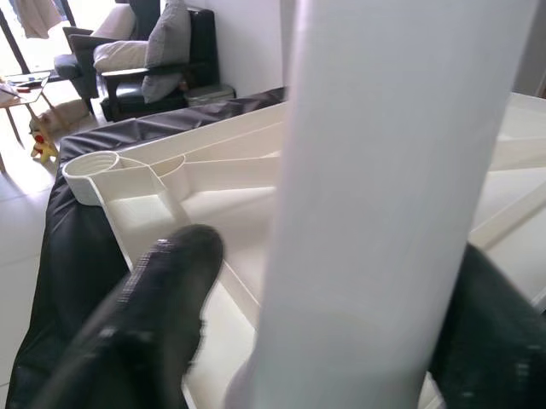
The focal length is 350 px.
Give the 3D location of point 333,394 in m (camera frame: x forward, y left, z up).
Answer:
(0.064, -0.011, -0.036)

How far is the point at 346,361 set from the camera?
0.201ft

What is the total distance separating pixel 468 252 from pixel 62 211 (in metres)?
0.325

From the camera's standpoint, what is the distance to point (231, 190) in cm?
32.8

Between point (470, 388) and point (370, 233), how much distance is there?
0.035m

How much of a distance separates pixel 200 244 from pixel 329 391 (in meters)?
0.044

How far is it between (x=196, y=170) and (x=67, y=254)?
0.132 metres

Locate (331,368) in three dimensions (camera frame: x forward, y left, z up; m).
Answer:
(0.062, -0.010, -0.030)

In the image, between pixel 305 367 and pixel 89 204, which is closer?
pixel 305 367

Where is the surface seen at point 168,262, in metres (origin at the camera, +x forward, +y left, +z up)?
(0.072, 0.022, -0.013)

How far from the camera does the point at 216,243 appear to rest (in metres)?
0.097

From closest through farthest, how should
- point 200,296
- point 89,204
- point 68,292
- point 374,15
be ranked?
point 374,15 < point 200,296 < point 68,292 < point 89,204

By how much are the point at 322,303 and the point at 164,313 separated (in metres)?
0.029

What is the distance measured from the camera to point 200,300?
79 mm

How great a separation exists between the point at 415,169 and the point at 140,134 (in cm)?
51.9

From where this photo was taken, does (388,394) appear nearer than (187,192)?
Yes

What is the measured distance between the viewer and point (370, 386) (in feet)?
0.207

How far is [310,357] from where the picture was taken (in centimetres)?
6.2

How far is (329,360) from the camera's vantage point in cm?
6.2

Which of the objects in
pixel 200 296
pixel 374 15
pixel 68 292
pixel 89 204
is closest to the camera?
pixel 374 15

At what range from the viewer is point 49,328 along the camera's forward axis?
20.3 centimetres

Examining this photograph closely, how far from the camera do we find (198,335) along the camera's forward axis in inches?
2.96

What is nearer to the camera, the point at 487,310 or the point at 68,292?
the point at 487,310
